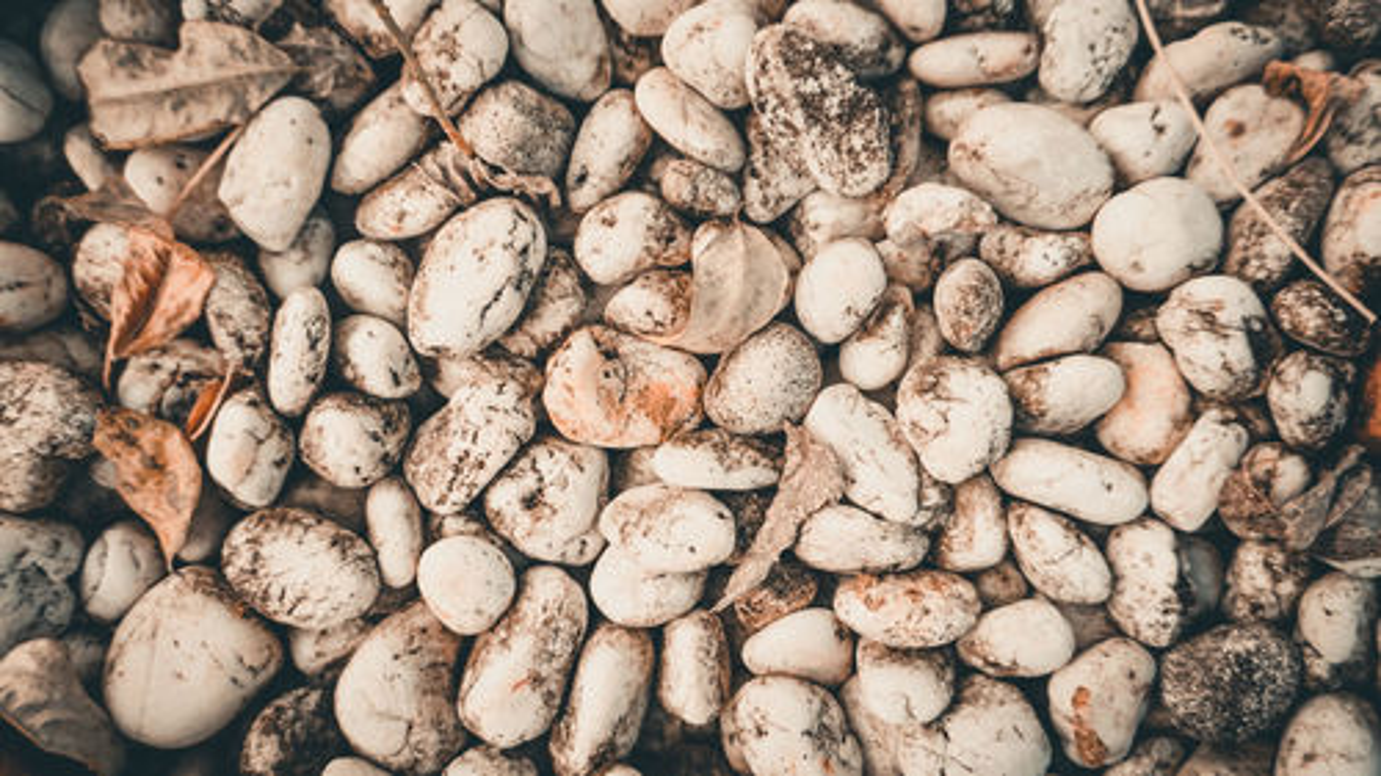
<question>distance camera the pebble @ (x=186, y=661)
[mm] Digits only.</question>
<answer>220</answer>
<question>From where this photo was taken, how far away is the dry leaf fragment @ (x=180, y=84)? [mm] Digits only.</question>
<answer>226</answer>
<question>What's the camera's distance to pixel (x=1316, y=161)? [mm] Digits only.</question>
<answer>225</answer>
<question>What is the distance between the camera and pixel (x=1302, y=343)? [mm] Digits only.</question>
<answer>220</answer>
